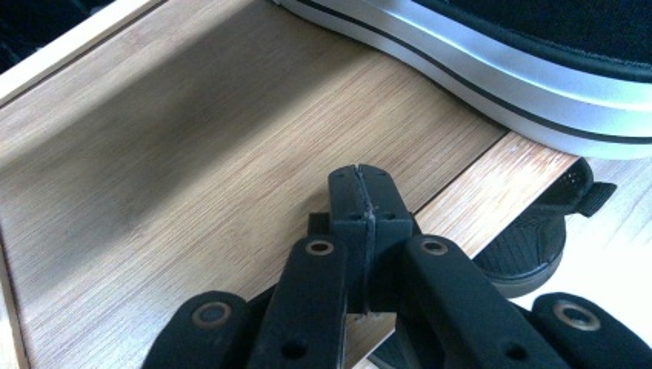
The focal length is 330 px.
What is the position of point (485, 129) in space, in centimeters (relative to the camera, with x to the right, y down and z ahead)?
(5.6, -1.9, 11.6)

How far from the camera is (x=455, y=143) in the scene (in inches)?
4.58

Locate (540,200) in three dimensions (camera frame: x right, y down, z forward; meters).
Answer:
(0.100, 0.007, 0.155)

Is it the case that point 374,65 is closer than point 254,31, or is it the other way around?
point 374,65

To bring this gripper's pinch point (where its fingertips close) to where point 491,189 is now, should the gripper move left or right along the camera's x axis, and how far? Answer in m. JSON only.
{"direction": "right", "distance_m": 0.041}

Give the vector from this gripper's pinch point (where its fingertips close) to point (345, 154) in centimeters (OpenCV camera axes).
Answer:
(-0.3, -1.9, 1.1)

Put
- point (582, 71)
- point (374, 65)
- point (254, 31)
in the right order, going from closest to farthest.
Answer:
point (582, 71) < point (374, 65) < point (254, 31)

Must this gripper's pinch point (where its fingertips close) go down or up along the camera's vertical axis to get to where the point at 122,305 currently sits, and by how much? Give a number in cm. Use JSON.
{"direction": "down", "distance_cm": 3.4}

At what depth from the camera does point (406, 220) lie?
7.4 centimetres

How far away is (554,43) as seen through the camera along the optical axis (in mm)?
96

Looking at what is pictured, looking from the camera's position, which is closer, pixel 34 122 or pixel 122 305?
pixel 122 305

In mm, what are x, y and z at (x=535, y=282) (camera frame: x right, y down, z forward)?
(139, 64, 219)

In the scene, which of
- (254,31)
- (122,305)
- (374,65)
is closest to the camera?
(122,305)

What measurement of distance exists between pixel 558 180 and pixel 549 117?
0.071 meters

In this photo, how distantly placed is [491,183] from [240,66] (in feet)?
0.389

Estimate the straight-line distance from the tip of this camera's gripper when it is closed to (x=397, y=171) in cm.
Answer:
2.0

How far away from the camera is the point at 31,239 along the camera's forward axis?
13.6 centimetres

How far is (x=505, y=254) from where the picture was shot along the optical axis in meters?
0.208

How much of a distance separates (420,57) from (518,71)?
37 mm

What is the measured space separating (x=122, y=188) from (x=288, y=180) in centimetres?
7.2

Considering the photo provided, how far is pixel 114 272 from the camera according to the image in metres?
0.121

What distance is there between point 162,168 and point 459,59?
12.2cm

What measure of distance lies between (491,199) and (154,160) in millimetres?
130

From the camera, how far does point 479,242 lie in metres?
0.097

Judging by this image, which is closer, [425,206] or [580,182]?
[425,206]

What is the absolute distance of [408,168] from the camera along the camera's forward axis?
116 mm

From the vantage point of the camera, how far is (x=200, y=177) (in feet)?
0.435
